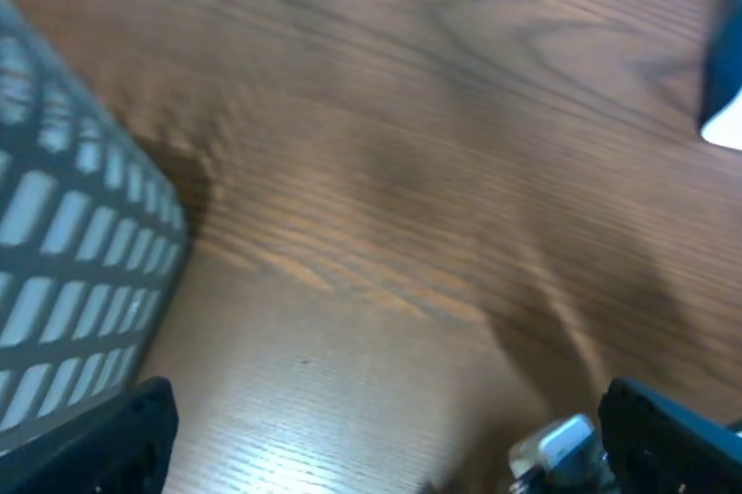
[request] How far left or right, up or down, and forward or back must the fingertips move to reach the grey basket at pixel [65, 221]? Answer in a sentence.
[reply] Measured from the fingertips in the gripper frame, the grey basket lies 121 mm left, 7 mm up and 85 mm forward.
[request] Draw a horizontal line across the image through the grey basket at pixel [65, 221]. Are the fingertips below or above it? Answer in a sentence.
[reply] The fingertips appear below the grey basket at pixel [65, 221] in the image.
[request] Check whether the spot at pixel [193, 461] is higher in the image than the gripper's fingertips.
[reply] No.
